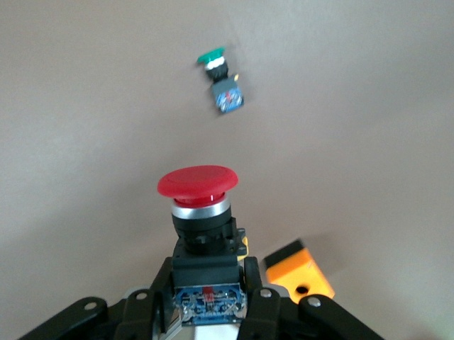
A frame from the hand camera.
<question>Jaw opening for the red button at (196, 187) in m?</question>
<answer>0.040</answer>
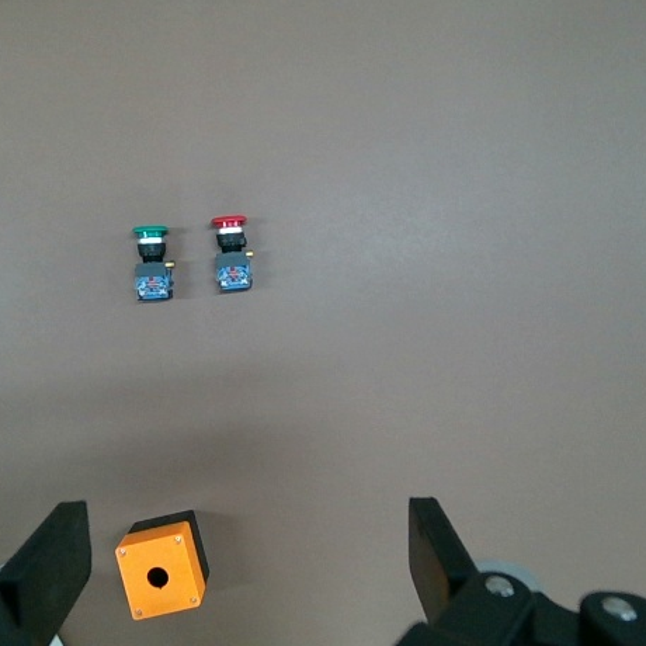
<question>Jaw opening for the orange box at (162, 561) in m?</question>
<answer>0.087</answer>
